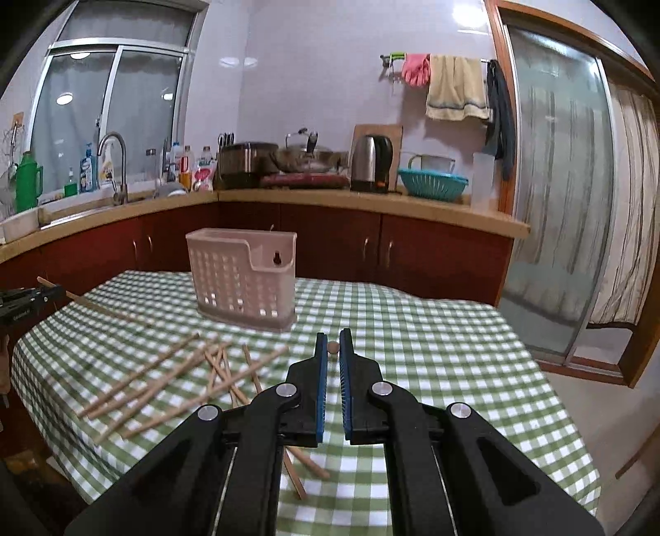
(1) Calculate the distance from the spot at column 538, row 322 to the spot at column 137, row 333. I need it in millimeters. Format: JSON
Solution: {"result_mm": 1787}
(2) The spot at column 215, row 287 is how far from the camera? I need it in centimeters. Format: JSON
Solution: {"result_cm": 38.2}
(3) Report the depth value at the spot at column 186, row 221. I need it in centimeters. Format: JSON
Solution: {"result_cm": 87.2}
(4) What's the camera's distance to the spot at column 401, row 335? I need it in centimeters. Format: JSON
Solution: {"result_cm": 39.2}
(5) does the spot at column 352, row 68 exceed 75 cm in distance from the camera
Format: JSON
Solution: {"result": true}
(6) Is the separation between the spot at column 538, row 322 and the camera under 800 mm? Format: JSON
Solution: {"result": false}
